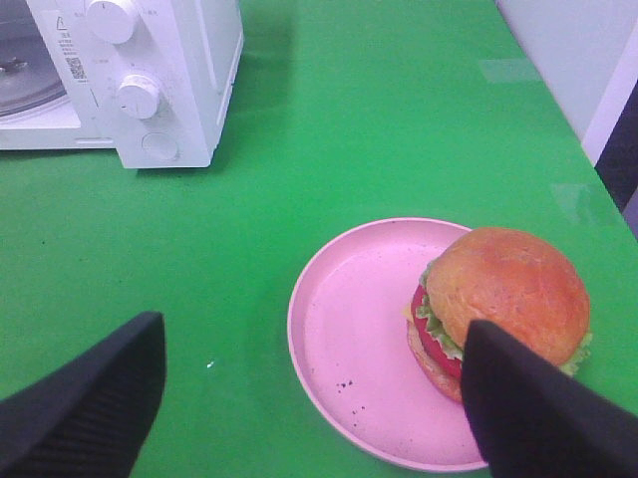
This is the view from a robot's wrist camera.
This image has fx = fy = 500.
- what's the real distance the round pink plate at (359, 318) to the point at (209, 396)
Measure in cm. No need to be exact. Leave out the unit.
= 13
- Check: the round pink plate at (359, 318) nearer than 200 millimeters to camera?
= no
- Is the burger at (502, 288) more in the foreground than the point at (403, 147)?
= yes
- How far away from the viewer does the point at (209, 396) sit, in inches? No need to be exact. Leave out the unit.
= 15
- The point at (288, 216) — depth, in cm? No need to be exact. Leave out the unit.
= 49
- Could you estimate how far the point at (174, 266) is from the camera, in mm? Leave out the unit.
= 459
